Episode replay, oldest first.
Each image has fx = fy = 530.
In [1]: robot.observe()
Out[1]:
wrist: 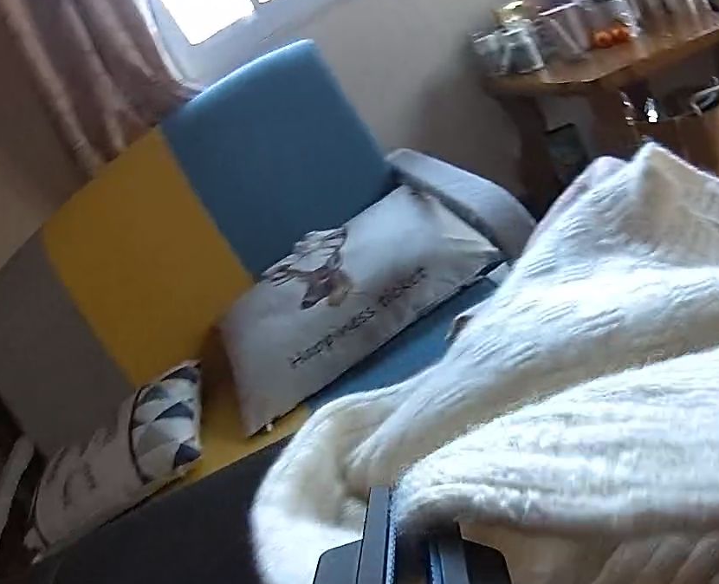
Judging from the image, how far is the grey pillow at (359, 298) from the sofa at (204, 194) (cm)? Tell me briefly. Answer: Looks like 44.5 cm.
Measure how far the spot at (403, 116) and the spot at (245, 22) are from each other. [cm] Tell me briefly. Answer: Around 50.3 cm.
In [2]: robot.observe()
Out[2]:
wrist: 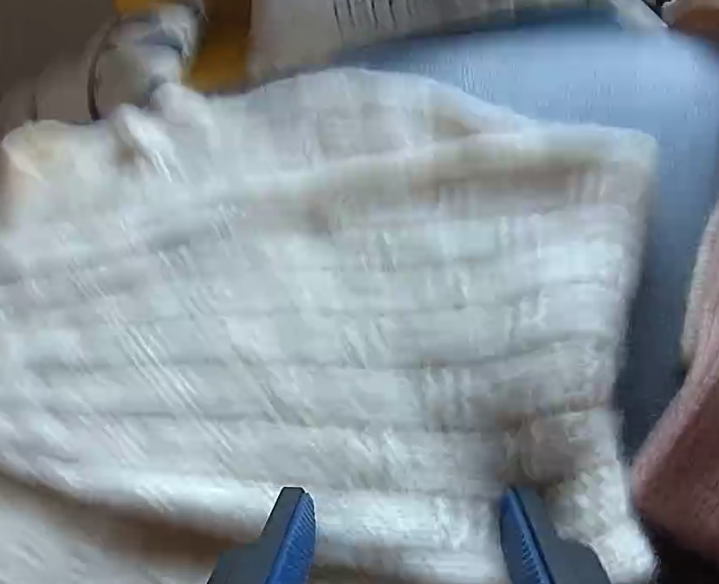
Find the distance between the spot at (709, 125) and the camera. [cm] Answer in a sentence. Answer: It's roughly 21.2 cm from the lens.
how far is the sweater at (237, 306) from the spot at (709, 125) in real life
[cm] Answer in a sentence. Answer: I get 23.1 cm.
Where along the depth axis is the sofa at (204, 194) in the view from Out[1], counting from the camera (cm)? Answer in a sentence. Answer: The depth is 109.7 cm.
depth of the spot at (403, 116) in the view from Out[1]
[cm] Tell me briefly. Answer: Roughly 137.1 cm from the viewpoint.
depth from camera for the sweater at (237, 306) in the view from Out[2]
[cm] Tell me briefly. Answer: About 18.7 cm.
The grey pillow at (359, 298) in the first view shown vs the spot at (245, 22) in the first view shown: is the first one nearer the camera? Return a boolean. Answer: True
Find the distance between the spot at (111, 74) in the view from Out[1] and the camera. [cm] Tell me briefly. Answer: Roughly 109.1 cm.
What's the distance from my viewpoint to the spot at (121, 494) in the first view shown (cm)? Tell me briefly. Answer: Around 88.1 cm.
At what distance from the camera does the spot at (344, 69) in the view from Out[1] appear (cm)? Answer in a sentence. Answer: It's 132.5 cm away.
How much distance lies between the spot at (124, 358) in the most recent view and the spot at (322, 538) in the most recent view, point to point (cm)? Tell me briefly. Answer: Estimated: 10.7 cm.
